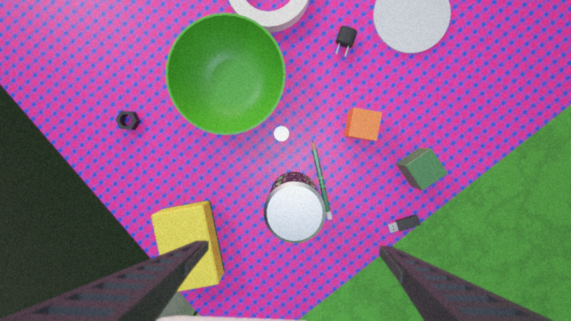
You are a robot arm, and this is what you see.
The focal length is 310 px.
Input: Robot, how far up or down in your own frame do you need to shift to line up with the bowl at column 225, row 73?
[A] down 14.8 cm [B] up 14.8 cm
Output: B
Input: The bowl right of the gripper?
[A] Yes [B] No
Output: B
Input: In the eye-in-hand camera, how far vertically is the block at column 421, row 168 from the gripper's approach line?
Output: Up 1.8 cm.
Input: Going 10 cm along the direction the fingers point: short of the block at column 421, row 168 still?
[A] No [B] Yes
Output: B
